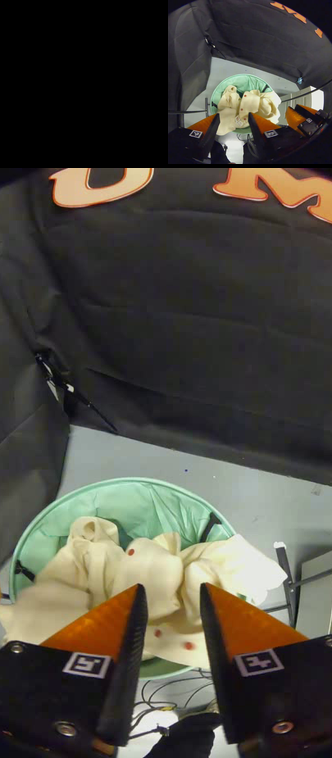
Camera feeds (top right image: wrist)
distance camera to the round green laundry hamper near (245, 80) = 512 millimeters
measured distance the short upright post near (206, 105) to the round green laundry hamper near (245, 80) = 523 millimeters
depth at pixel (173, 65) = 326 millimeters
